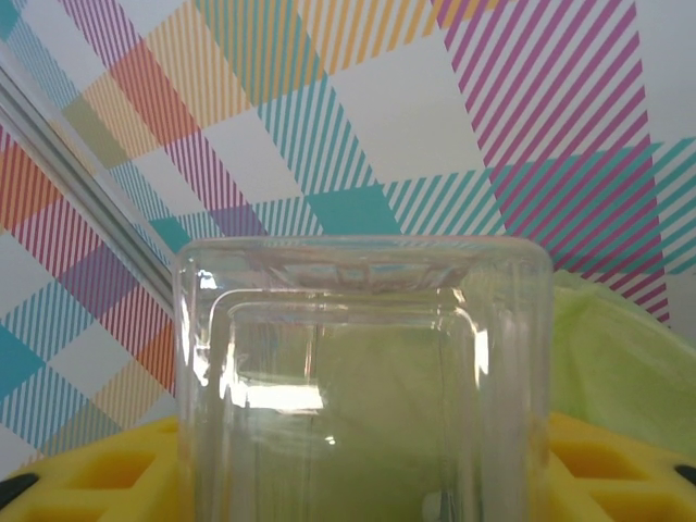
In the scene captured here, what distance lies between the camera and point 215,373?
0.07 metres

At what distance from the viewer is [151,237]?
26.25 inches

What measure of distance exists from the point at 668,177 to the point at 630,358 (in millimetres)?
99

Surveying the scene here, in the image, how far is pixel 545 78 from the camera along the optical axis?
220mm

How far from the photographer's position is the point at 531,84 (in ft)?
0.74

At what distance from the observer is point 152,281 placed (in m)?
0.72

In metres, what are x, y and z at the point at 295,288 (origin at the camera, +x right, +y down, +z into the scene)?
(-0.008, 0.005, 0.076)

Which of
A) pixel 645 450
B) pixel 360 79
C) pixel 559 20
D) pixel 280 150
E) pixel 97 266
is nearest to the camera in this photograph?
pixel 645 450

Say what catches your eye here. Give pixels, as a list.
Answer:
- clear bottle (358,369)

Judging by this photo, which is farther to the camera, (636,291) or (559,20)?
(636,291)

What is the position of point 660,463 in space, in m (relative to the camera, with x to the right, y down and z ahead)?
(0.047, 0.030, 0.063)

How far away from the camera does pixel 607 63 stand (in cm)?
20.1

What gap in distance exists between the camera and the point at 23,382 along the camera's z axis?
598 mm

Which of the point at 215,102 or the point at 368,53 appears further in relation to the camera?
the point at 215,102

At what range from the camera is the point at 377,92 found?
0.919 feet

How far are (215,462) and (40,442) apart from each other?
0.72 meters

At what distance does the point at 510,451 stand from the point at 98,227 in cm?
72.8

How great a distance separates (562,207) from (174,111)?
35.6 centimetres
